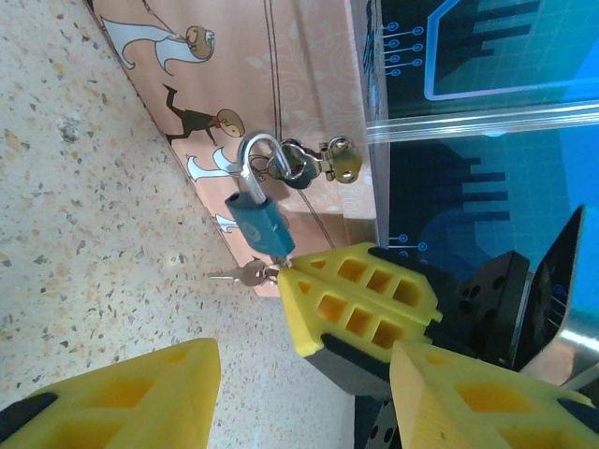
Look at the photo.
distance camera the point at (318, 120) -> I'd estimate 13.3 centimeters.
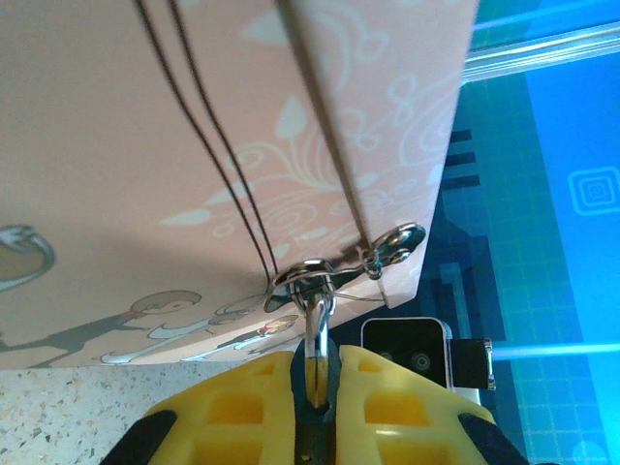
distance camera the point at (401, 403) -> I'd estimate 7.0 centimeters.
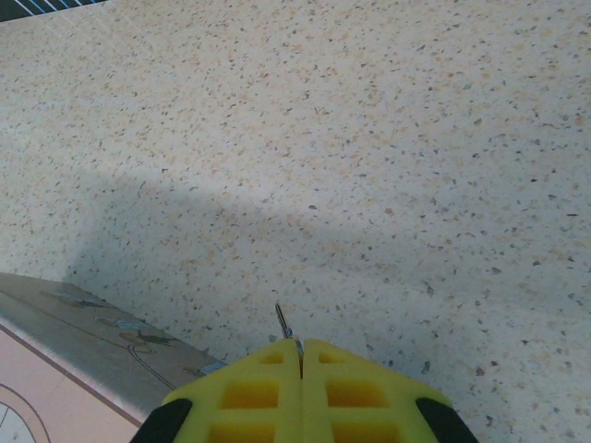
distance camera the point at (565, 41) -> I'd estimate 17.2 centimeters.
